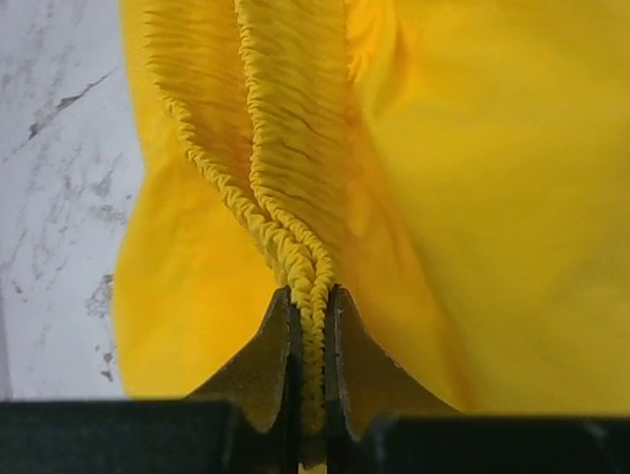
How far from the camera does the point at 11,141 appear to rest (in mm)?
521

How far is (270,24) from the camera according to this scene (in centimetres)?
18.1

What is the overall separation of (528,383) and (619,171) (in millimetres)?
64

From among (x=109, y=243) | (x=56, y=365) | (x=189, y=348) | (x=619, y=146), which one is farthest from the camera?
(x=56, y=365)

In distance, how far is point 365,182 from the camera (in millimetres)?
183

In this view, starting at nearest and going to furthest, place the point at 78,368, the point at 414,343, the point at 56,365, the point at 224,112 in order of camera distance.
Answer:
1. the point at 414,343
2. the point at 224,112
3. the point at 78,368
4. the point at 56,365

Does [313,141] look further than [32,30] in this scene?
No

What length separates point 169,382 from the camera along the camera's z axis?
0.227 metres

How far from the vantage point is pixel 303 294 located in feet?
0.433

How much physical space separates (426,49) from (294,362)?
12.1 centimetres

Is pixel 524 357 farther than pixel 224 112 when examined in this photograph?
No

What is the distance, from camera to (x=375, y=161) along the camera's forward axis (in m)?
0.182

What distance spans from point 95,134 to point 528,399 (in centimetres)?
33.6

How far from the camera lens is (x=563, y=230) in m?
0.148

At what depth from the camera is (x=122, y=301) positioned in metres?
0.244

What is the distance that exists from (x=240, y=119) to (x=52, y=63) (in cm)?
31.4

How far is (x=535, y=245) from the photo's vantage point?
15.2cm

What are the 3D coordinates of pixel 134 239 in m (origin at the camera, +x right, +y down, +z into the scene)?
(-0.078, 0.001, 0.238)

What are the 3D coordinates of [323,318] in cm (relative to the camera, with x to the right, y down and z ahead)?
(0.2, 1.8, 12.4)

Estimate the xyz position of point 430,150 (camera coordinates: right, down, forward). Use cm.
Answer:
(3.6, -2.7, 17.0)

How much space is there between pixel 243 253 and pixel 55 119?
299mm

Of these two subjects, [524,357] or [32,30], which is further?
[32,30]

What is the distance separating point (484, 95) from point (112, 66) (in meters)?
0.280
